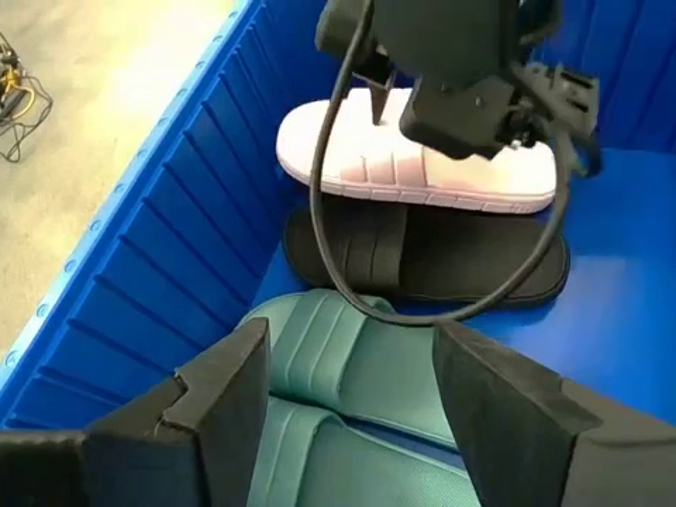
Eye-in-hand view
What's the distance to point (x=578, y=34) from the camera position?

39.6 cm.

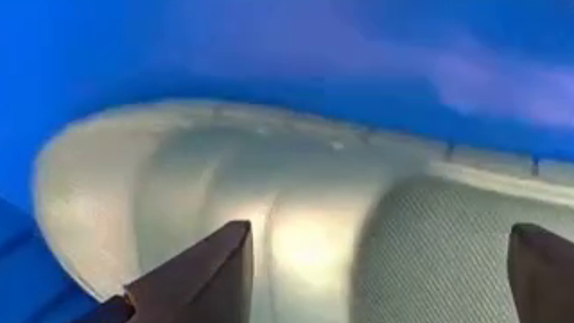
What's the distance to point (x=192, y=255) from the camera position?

9.1 cm.

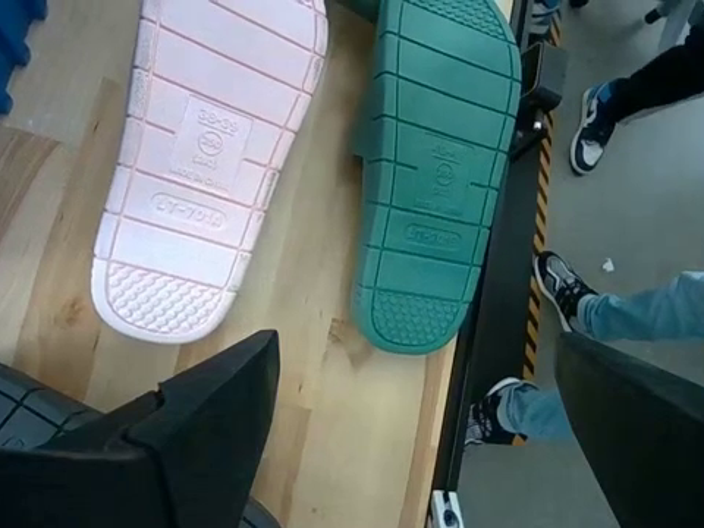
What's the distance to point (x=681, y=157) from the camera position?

162.2 cm.

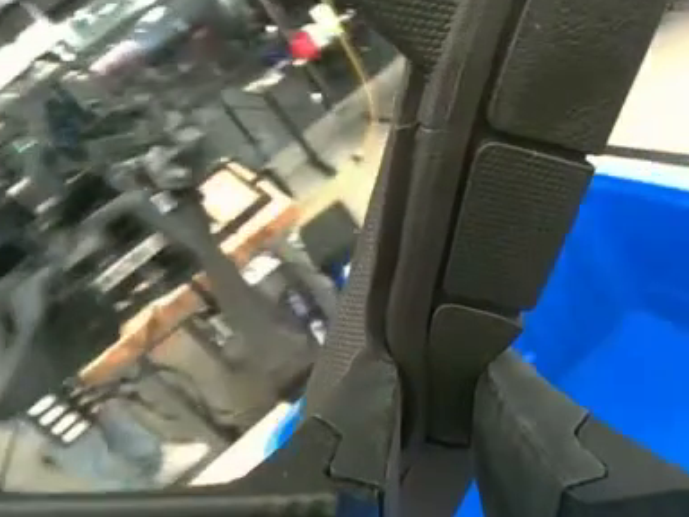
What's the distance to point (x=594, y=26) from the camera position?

7.6 cm.

